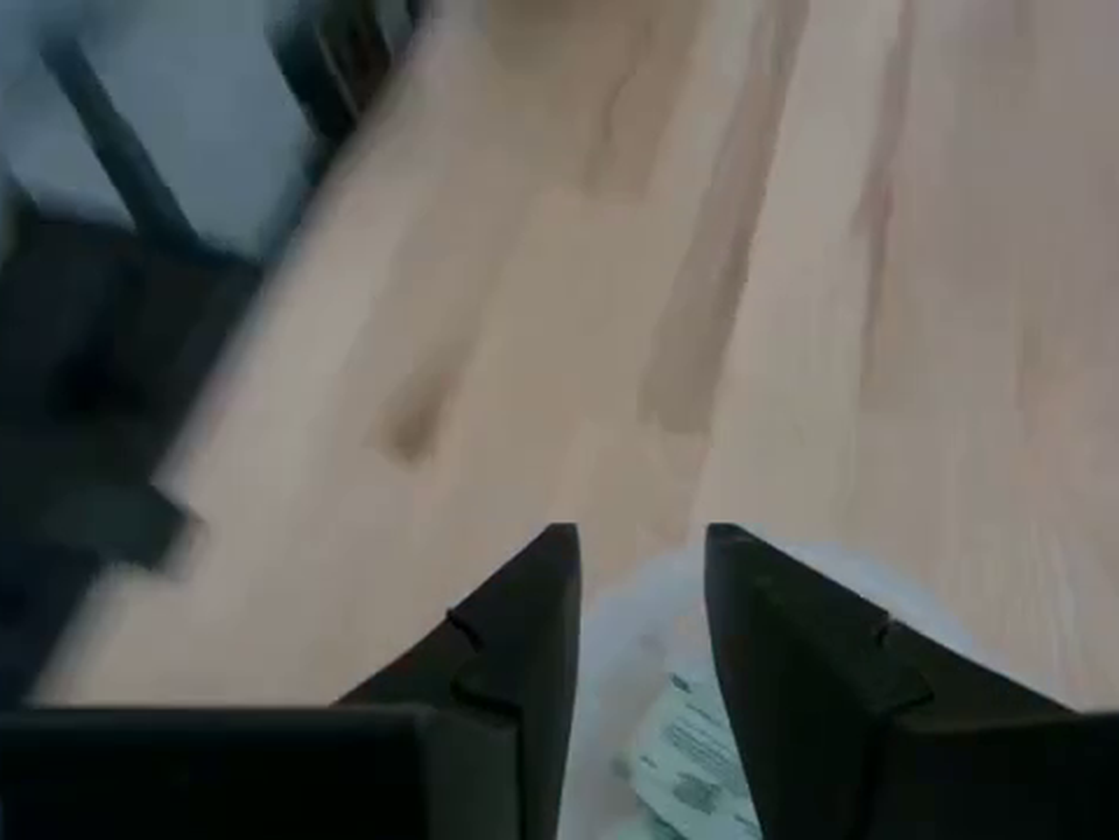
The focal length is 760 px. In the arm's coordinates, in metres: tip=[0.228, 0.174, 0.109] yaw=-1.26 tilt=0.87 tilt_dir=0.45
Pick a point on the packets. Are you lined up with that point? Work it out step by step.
Packets: at (691, 759)
Where the gripper would land if lowered vertically: (670, 690)
Error right in the image ≈ 0.005 m
Error up in the image ≈ -0.017 m
Image right, in the arm's axes = (cos(yaw), sin(yaw)) = (cos(-1.26), sin(-1.26)) = (0.306, -0.952)
Image up, in the arm's axes = (-sin(yaw), cos(yaw)) = (0.952, 0.306)
Move = error right × image right + error up × image up = 0.005 × (0.306, -0.952) + (-0.017) × (0.952, 0.306) = (-0.015, -0.010) m
Goal = tip + move = (0.228, 0.174) + (-0.015, -0.010) = (0.213, 0.164) m
Distance to move = √((-0.015)² + (-0.010)²) = 0.018 m
Lined up (within 0.02 m)? 0.018 < 0.02, so yes
